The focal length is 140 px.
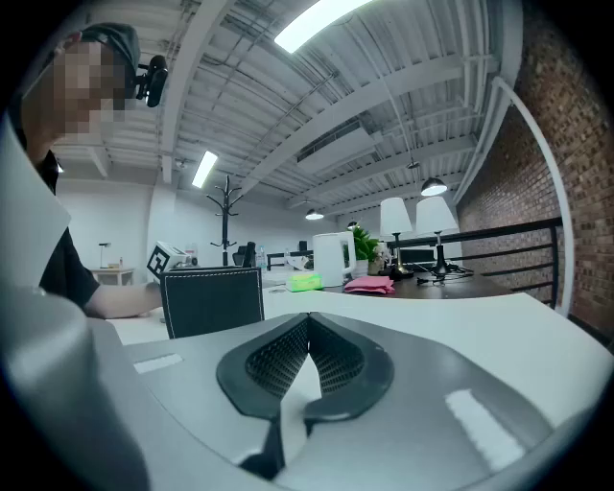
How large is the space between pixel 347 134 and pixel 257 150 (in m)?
1.80

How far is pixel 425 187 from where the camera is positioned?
2276mm

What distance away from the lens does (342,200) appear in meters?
5.36

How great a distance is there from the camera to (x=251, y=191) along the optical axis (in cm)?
416.9

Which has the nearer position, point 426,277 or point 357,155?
point 426,277

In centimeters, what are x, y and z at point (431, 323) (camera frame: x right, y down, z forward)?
(21.2, 14.0, 18.7)

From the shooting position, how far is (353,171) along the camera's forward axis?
357.0 cm

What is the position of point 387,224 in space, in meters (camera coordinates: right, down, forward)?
(0.382, -0.089, 0.654)

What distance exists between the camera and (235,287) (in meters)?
0.13

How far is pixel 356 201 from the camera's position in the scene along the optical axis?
5.14 meters

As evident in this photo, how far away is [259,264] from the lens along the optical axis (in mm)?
1048

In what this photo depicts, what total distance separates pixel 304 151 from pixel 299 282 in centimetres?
299.5

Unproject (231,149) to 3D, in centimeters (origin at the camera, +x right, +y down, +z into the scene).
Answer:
(-155.2, -189.7, 242.2)

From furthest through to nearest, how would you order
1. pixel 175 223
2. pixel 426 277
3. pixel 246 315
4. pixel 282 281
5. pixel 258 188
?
pixel 258 188 → pixel 175 223 → pixel 282 281 → pixel 426 277 → pixel 246 315

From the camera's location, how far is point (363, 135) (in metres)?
1.95

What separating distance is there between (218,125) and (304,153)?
169.5 cm

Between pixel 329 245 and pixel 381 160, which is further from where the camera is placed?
pixel 381 160

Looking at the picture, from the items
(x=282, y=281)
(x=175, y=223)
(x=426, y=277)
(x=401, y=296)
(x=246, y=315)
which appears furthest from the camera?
(x=175, y=223)

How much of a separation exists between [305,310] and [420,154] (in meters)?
3.91

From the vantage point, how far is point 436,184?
6.877ft

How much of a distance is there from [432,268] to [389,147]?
3185mm

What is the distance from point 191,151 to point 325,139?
8.821 ft
